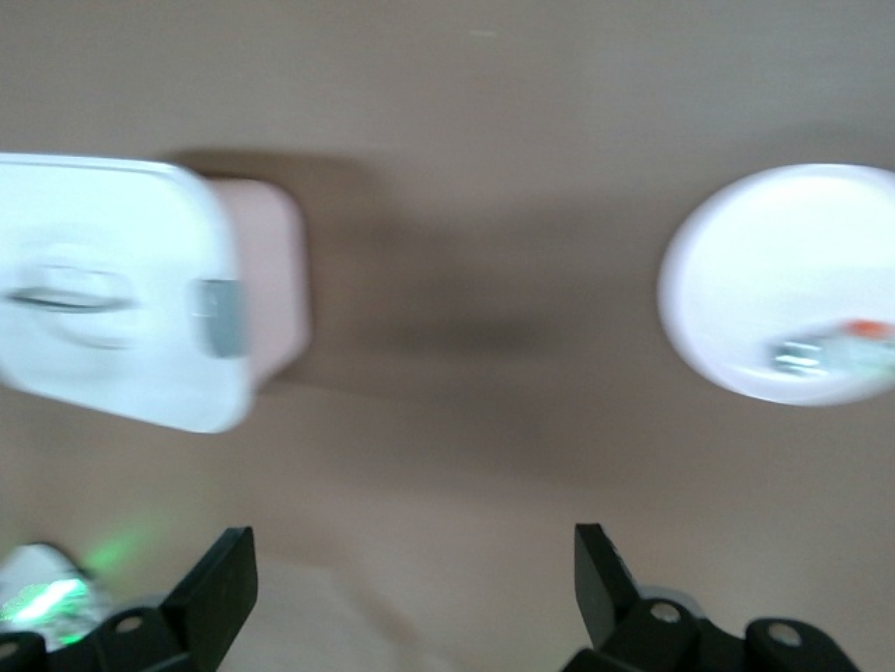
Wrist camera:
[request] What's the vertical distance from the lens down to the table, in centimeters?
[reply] about 47.6 cm
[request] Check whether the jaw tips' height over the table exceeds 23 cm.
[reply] yes
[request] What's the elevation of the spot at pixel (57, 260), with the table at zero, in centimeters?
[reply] about 15.1 cm
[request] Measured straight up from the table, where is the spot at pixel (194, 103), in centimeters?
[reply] about 0.0 cm
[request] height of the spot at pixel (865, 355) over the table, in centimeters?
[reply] about 2.6 cm
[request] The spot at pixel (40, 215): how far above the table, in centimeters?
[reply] about 15.2 cm
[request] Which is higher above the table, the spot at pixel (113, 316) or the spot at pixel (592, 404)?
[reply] the spot at pixel (113, 316)
